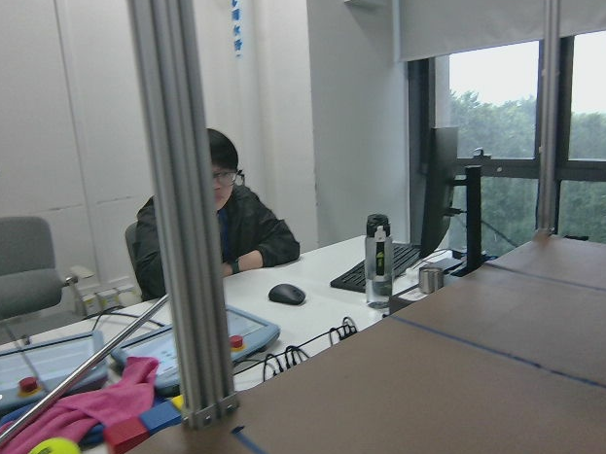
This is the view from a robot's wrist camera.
camera proximity the surface at [15, 397] vs the surface at [185, 304]: surface at [185, 304]
the surface at [319, 128] distance from the surface at [185, 304] (inches): 81
the surface at [319, 128] vs the surface at [173, 219] nearer: surface at [173, 219]
the surface at [194, 269] to the surface at [375, 102] straight line (inches): 98
